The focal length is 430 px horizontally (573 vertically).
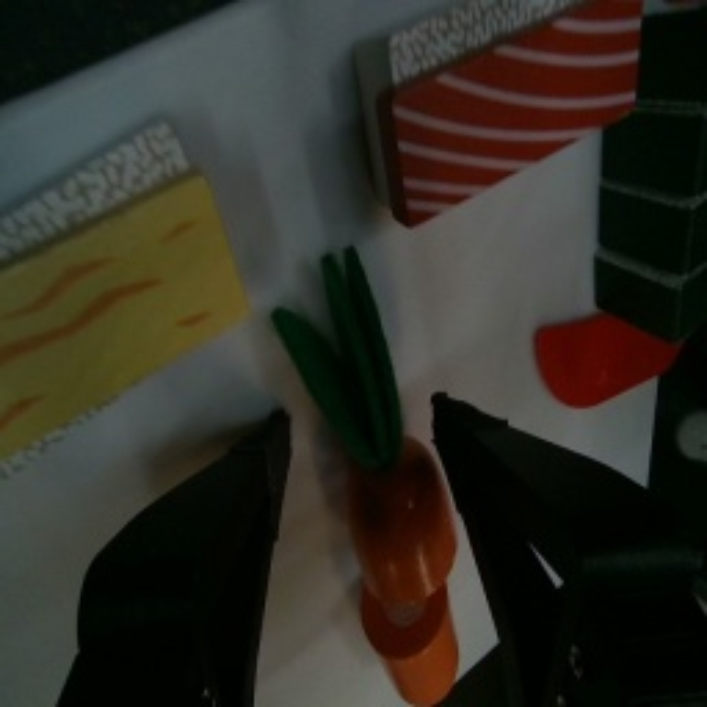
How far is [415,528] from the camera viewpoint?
0.440 ft

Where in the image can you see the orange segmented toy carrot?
(401, 553)

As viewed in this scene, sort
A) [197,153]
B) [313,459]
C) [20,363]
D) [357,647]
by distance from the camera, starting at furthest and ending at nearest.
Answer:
[357,647], [313,459], [197,153], [20,363]

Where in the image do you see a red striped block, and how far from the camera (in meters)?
[512, 100], 0.100 meters

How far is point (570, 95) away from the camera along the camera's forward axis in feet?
0.343

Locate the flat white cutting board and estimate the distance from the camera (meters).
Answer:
(277, 249), 0.123 meters

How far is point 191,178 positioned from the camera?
82 mm

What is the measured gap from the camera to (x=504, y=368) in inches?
6.86

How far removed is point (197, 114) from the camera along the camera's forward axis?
10.4 cm

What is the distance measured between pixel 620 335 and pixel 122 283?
197 millimetres

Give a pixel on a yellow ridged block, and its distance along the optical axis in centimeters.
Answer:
(98,291), 8.0 centimeters

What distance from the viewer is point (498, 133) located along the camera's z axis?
101mm

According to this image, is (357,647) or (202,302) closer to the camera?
(202,302)

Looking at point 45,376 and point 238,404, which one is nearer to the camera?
point 45,376

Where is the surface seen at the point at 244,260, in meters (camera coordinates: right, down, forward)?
(-0.031, -0.020, 0.121)

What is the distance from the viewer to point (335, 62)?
4.40 inches

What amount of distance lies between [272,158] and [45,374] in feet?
0.213

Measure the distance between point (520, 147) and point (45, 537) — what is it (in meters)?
0.154

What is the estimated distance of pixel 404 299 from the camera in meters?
0.145

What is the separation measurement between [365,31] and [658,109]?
0.305 ft

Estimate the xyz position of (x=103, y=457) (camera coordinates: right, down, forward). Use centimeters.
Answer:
(-7.3, 2.2, 12.5)
